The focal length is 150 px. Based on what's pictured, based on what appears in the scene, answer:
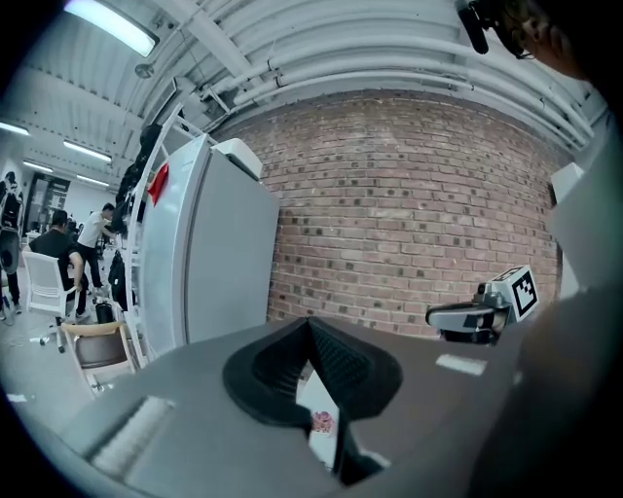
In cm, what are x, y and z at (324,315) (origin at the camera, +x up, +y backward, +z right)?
(-38.8, -77.6, 8.8)

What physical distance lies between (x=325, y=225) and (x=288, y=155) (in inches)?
24.44

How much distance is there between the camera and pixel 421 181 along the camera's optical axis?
2.178ft

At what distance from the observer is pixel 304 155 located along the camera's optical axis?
927 mm

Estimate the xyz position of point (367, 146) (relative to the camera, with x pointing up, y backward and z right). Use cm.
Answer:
(63.5, -78.4, 36.9)

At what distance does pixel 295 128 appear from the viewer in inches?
38.85

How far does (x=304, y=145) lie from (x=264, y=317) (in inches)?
46.60

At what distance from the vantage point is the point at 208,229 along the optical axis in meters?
0.44

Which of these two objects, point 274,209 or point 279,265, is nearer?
point 274,209

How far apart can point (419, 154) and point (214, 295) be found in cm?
126.8

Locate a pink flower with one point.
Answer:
(320,422)

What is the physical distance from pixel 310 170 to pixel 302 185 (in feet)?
0.37

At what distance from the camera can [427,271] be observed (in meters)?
0.62

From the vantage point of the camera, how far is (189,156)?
0.35 meters

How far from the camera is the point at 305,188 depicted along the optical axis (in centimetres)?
89.6

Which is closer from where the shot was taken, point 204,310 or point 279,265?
point 204,310

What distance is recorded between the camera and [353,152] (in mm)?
811

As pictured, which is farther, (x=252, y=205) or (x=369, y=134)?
(x=369, y=134)
